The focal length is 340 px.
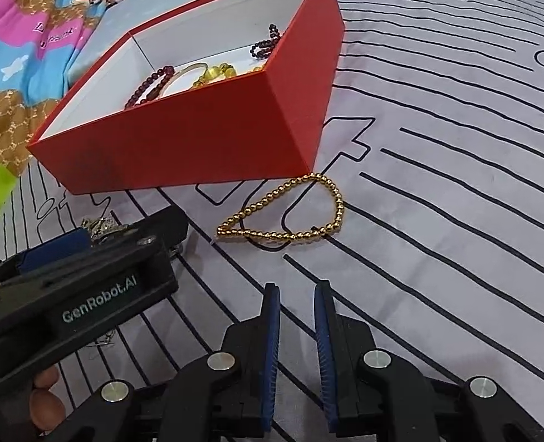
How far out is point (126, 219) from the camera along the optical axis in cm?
22.3

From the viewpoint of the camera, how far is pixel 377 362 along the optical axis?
0.245 feet

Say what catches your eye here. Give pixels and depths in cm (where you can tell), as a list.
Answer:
- gold bead bracelet (288,211)
- box (194,147): 18.2 cm
- lilac striped cover (516,253): 11.4 cm

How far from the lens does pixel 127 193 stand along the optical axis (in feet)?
0.788

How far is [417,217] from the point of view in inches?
5.63

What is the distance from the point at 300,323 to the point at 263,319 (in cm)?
4.3

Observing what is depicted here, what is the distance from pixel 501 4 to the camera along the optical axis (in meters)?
0.212

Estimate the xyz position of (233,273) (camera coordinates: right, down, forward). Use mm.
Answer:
(-19, 25, 167)

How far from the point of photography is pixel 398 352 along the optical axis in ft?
0.381

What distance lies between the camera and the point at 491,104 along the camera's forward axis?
0.519 feet

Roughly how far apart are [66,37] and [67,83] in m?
0.164

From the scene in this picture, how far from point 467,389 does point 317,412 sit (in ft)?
0.225

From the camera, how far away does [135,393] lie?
0.227 feet

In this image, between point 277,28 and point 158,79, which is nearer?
point 277,28

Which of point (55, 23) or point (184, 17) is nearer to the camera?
point (184, 17)

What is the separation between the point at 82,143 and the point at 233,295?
5.67 inches

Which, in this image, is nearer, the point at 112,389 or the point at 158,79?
the point at 112,389

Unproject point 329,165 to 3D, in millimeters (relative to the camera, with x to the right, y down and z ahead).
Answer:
(31, -30, 180)
